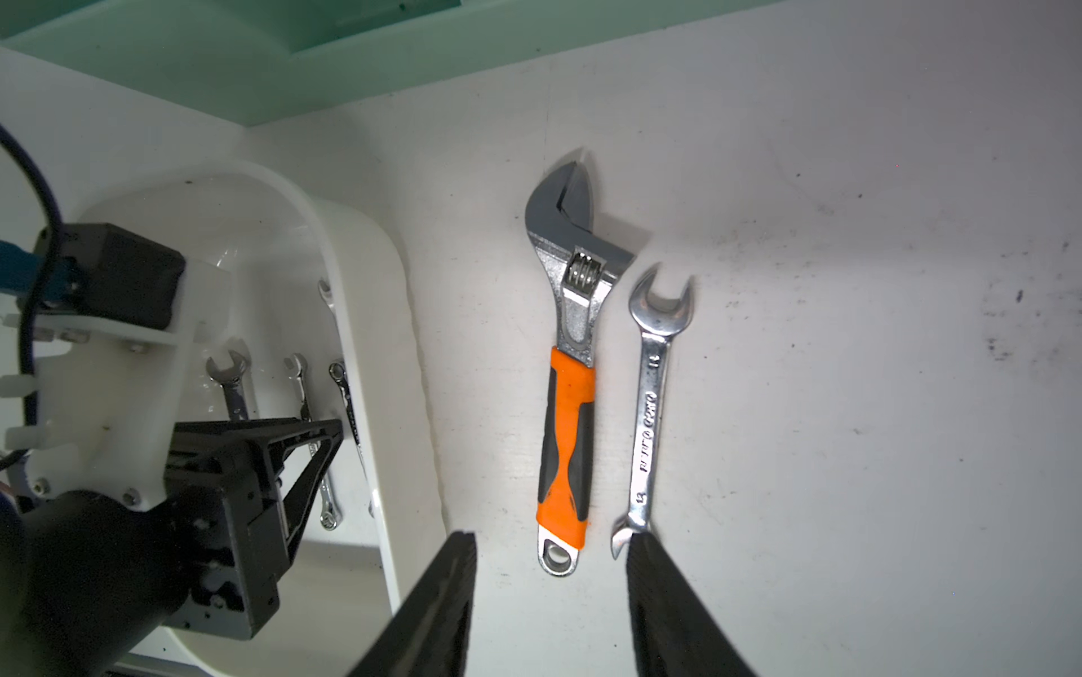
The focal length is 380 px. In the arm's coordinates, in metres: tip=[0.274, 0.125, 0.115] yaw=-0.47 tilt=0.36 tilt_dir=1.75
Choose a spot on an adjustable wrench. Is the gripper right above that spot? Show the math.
Adjustable wrench: at (584, 264)
Going straight down, the gripper lands at: (587, 410)
Error right in the image ≈ -0.004 m
Error up in the image ≈ 0.067 m
Image right, in the arm's axes = (cos(yaw), sin(yaw)) = (cos(-0.47), sin(-0.47)) = (0.892, -0.453)
Image up, in the arm's axes = (-sin(yaw), cos(yaw)) = (0.453, 0.892)
Move = error right * image right + error up * image up = -0.004 * (0.892, -0.453) + 0.067 * (0.453, 0.892) = (0.027, 0.062) m
Goal = tip + move = (0.274, 0.125) + (0.027, 0.062) = (0.301, 0.187) m
Length of the move = sqrt(0.027^2 + 0.062^2) = 0.068 m
Lined up (within 0.02 m)? 0.068 >= 0.02, so no
